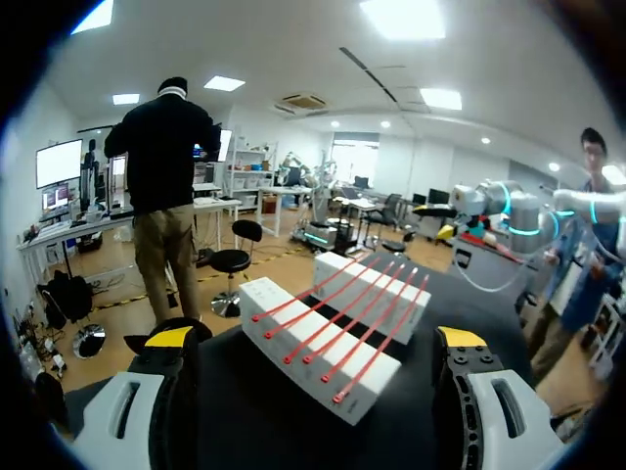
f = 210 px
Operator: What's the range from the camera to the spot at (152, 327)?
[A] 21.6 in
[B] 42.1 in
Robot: B
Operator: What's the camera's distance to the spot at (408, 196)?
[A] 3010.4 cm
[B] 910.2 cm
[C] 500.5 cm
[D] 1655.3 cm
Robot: C
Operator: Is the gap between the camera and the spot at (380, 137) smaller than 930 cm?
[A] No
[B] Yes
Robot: B
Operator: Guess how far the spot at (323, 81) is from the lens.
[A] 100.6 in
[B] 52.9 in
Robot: A
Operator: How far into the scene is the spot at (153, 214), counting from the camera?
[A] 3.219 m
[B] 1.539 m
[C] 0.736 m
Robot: C
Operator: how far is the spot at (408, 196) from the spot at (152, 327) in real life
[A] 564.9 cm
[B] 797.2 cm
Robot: A
